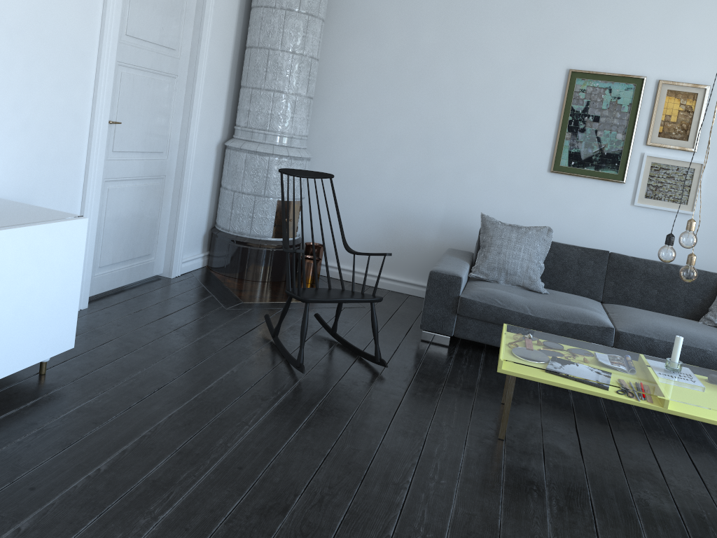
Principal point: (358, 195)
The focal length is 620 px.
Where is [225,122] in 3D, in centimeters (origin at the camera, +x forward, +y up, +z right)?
(506, 60, -109)

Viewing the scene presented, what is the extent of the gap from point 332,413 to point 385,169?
8.90ft

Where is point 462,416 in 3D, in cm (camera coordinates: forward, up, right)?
(304, -109, 51)

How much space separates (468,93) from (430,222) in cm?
111

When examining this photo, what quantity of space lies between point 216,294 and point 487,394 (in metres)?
2.04

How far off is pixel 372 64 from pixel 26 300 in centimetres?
345

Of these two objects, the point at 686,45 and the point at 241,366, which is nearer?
the point at 241,366

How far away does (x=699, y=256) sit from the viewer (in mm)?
4660

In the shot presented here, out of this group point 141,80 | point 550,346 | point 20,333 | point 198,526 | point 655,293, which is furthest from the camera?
point 550,346

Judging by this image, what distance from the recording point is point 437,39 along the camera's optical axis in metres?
5.07

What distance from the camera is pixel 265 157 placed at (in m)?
4.81

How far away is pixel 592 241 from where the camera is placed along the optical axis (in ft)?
15.9

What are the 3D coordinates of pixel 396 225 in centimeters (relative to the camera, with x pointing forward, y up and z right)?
(525, -26, 32)

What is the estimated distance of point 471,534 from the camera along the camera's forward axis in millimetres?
2117

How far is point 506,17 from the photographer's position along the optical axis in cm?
491

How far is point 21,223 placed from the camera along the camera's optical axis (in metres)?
8.21

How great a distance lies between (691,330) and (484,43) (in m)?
2.59

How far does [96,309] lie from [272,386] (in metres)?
1.36

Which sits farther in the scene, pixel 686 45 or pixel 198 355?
pixel 686 45

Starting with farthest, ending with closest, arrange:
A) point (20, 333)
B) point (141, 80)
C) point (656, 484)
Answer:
point (141, 80), point (656, 484), point (20, 333)

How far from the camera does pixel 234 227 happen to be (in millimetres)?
4896

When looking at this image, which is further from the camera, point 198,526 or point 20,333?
point 20,333

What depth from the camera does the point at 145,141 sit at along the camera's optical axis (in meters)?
4.13
